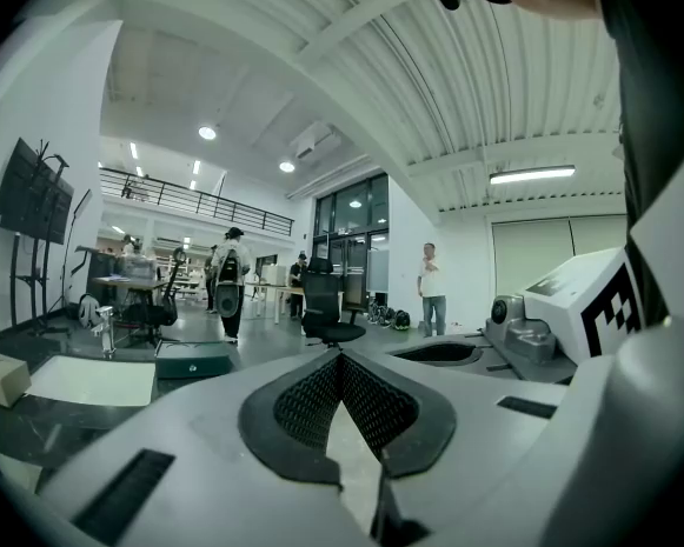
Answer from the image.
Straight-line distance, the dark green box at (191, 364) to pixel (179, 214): 6.22 m.
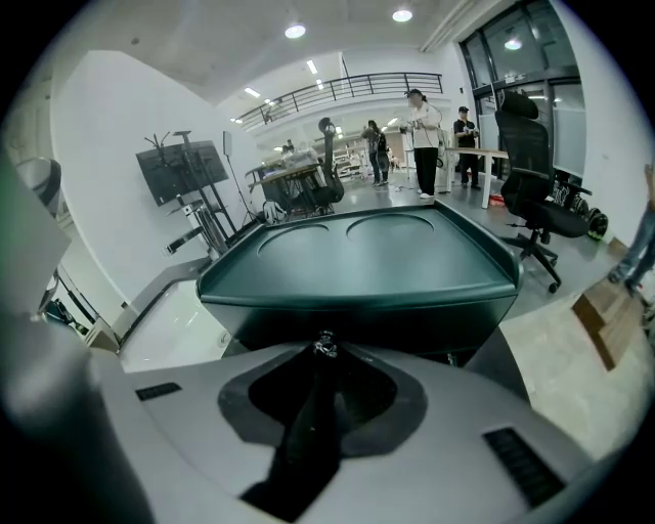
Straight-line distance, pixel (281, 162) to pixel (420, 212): 2.78 m.
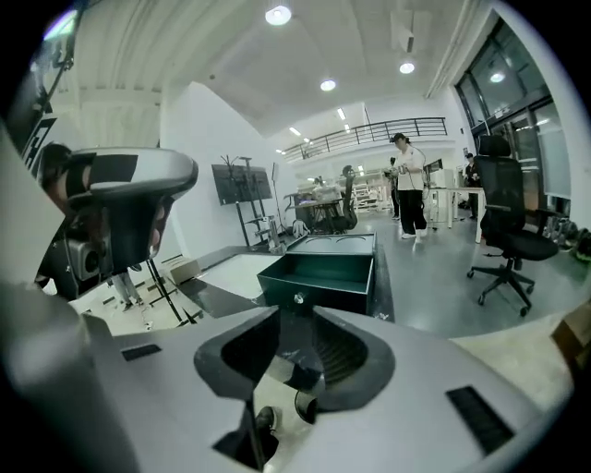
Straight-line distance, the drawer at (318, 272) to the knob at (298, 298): 0.13 m.
